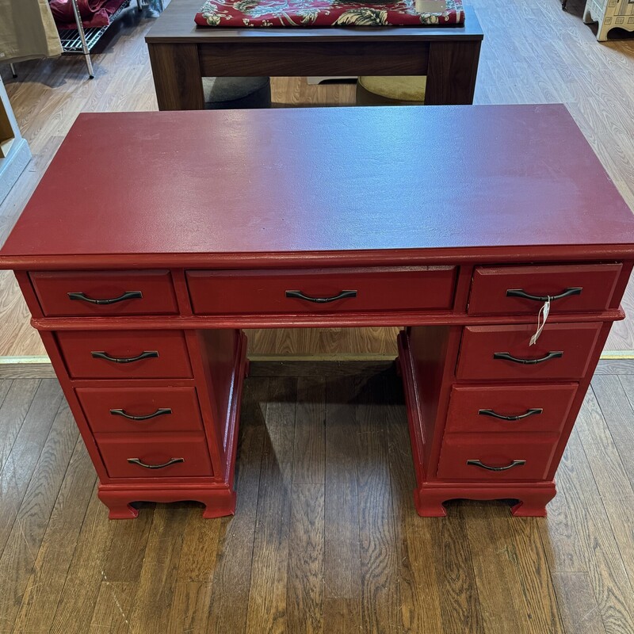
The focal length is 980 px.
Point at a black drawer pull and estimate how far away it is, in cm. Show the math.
Location: (544, 296)
Opposite edges: (506, 295), (580, 292)
Apparent size = √((580 - 506)² + (295 - 292)²) = 74 px
Physical size ≈ 12.7 cm
Distance from the camera = focal length · physical size / apparent size = 980 · 12.7 / 74 = 168.2 cm
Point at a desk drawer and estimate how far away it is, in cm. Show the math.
Location: (322, 290)
Opposite edges: (189, 292), (453, 288)
Apparent size = √((453 - 189)² + (292 - 288)²) = 264 px
Physical size ≈ 45.9 cm
Distance from the camera = focal length · physical size / apparent size = 980 · 45.9 / 264 = 170.4 cm
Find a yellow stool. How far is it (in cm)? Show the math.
Location: (391, 90)
Opposite edges: (357, 91), (424, 89)
Apparent size = √((424 - 357)² + (91 - 89)²) = 67 px
Physical size ≈ 23.3 cm
Distance from the camera = focal length · physical size / apparent size = 980 · 23.3 / 67 = 340.8 cm
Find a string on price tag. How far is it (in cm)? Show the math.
Location: (541, 321)
Opposite edges: (532, 345), (549, 295)
Apparent size = √((549 - 532)² + (345 - 295)²) = 53 px
Physical size ≈ 9.1 cm
Distance from the camera = focal length · physical size / apparent size = 980 · 9.1 / 53 = 168.3 cm
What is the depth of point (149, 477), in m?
2.071
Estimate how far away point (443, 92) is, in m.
2.626
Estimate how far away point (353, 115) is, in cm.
200.0
